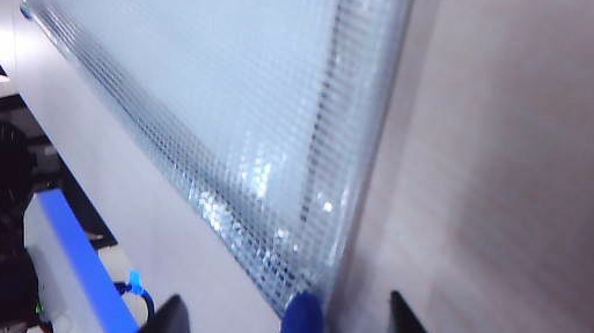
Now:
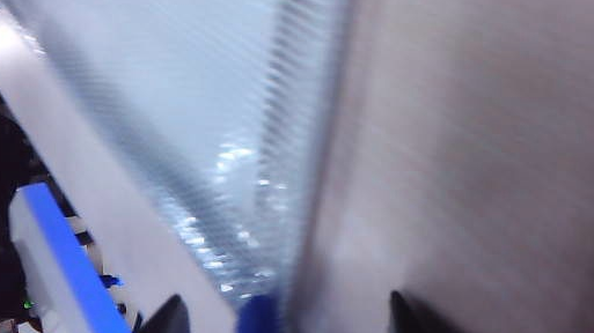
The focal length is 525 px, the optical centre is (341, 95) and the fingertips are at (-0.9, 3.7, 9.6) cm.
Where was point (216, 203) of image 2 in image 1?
[259, 209]
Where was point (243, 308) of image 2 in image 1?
[289, 307]
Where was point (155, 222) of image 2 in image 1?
[195, 227]
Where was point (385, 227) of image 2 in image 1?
[426, 233]
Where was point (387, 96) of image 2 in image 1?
[431, 116]
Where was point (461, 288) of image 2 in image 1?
[498, 289]
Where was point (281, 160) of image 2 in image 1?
[328, 169]
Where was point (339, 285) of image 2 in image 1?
[379, 286]
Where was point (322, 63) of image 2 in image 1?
[372, 84]
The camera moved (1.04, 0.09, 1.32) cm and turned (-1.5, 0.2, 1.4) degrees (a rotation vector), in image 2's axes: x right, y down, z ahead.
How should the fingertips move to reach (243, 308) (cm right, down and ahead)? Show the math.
Match in image 1: (289, 307)
Lens distortion: small
With the camera's turn undone = (289, 307) rotated by (1.5, -0.2, -1.4) degrees = (293, 292)
Disparity in x = 293 - 243 = 50 px
Pixels from centre = 293 - 341 = -48 px
Depth = (focal length × move right - pixels from centre × move ahead) / disparity = (525 × 1.04 - (-48) × 1.32) / 50 = (546 - (-63.36)) / 50 = 609.36 / 50 = 12.2 cm
Right of the camera = (x - centre x) × depth / focal length = (243 - 341) × 12.2 / 525 = -2.3 cm
Down from the camera = (y - centre y) × depth / focal length = (308 - 95) × 12.2 / 525 = 4.9 cm
Offset = (right, down, depth) - fingertips = (-2.3, 4.9, 12.2) - (-0.9, 3.7, 9.6) = (-1.4, 1.2, 2.6) cm
Between the fingers? no
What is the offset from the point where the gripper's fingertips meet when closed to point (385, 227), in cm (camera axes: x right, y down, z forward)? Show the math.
Match in image 1: (426, 233)
Lens distortion: small
With the camera's turn undone = (426, 233) rotated by (1.5, -0.2, -1.4) degrees = (427, 216)
Disparity in x = 427 - 385 = 42 px
Pixels from centre = 427 - 341 = 86 px
Depth = (focal length × move right - pixels from centre × move ahead) / disparity = (525 × 1.04 - 86 × 1.32) / 42 = (546 - 113.52) / 42 = 432.48 / 42 = 10.3 cm
Right of the camera = (x - centre x) × depth / focal length = (385 - 341) × 10.3 / 525 = 0.9 cm
Down from the camera = (y - centre y) × depth / focal length = (227 - 95) × 10.3 / 525 = 2.6 cm
Offset = (right, down, depth) - fingertips = (0.9, 2.6, 10.3) - (-0.9, 3.7, 9.6) = (1.8, -1.1, 0.7) cm
Between the fingers? maybe
